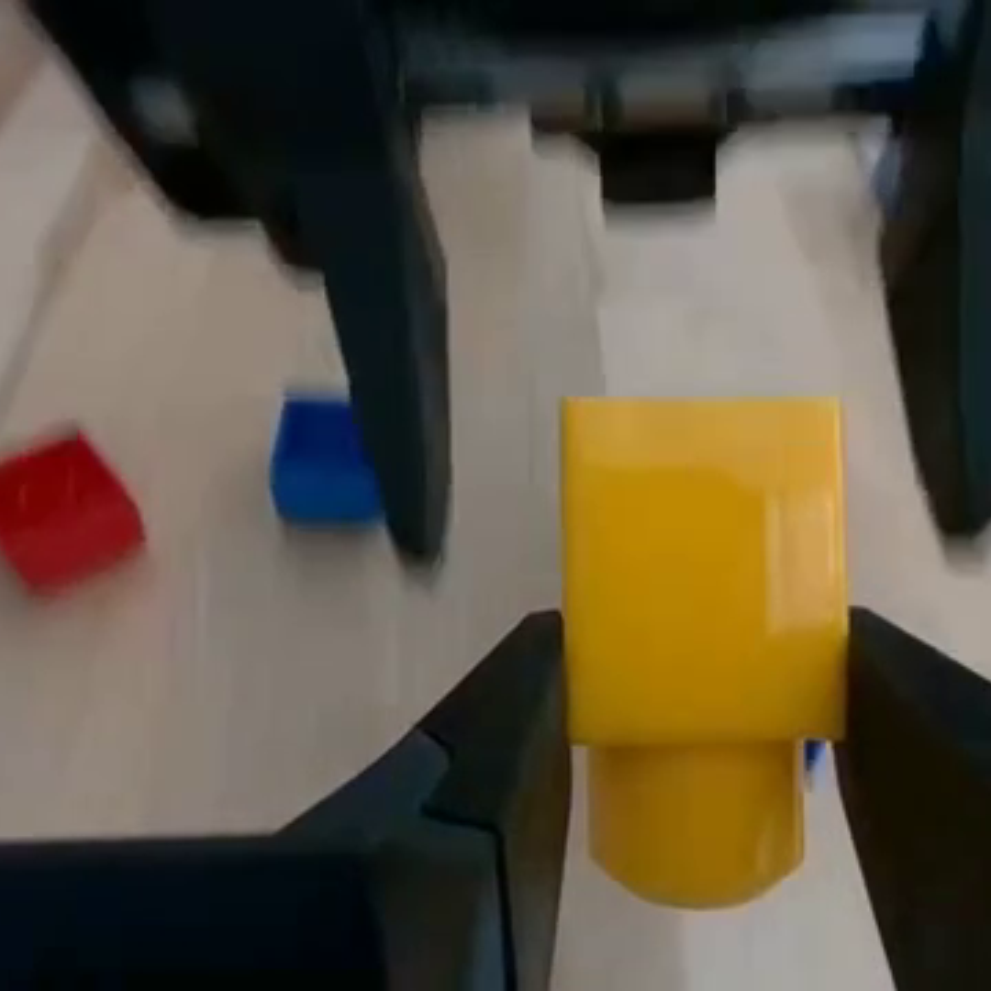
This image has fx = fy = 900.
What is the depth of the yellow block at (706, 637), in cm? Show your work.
Actual span ≈ 5.6 cm
Endpoints: (702, 403), (711, 904)
Span in pixels = sqrt((711 - 702)^2 + (904 - 403)^2) = 501 px
Depth = focal length * actual span / span in pixels = 900 * 5.6 / 501 = 10.1 cm
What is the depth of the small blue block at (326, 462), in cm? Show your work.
Actual span ≈ 3.7 cm
Endpoints: (326, 397), (326, 524)
Span in pixels = 524 - 397 = 127 px
Depth = focal length * actual span / span in pixels = 900 * 3.7 / 127 = 26.2 cm
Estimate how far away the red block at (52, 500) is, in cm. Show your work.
Actual span ≈ 3.7 cm
Endpoints: (26, 448), (89, 574)
Span in pixels = sqrt((89 - 26)^2 + (574 - 448)^2) = 141 px
Depth = focal length * actual span / span in pixels = 900 * 3.7 / 141 = 23.6 cm
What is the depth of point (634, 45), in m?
0.133
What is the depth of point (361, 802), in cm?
6.3
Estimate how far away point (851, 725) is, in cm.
9.2
